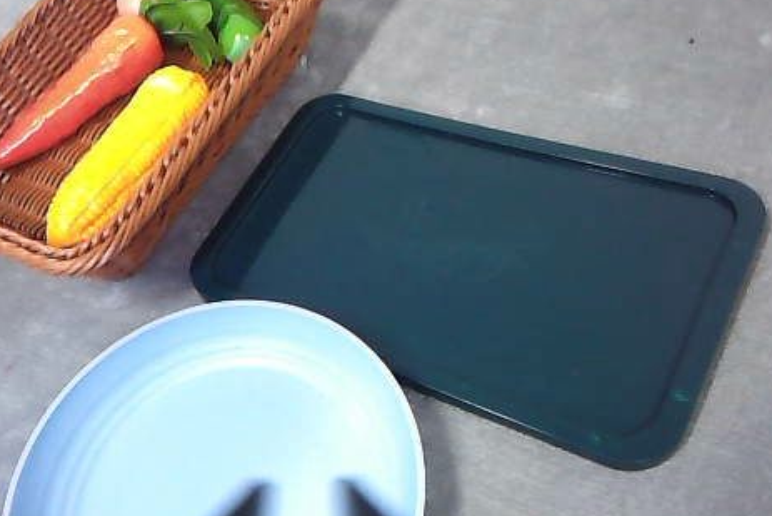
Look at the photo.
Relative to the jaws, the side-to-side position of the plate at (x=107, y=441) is 4 in left.
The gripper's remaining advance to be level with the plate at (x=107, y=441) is 9 in.
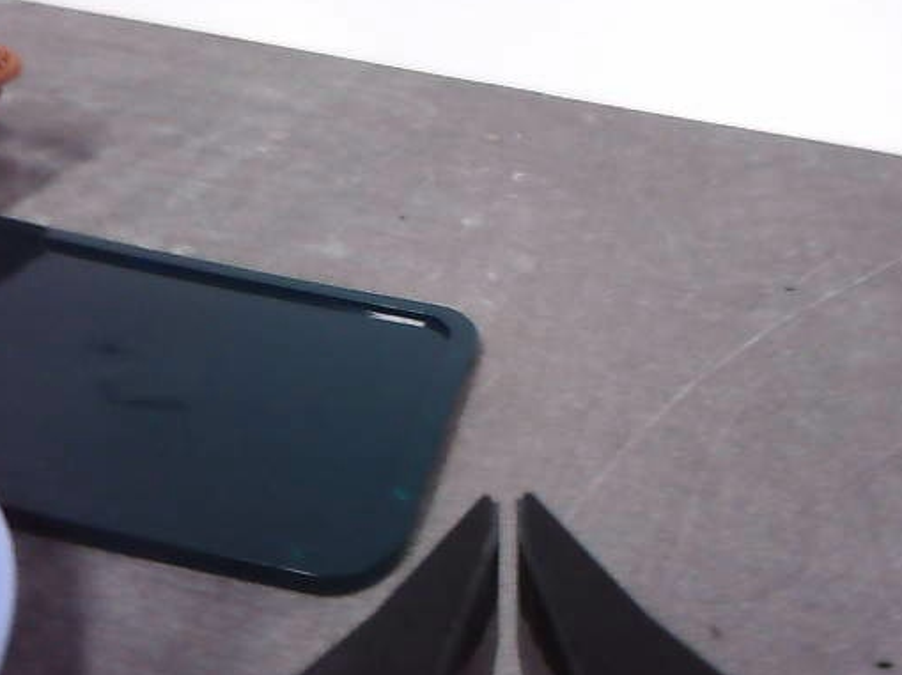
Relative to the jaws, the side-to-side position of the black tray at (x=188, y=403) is 5 in left.
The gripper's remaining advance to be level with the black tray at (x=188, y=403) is 7 in.
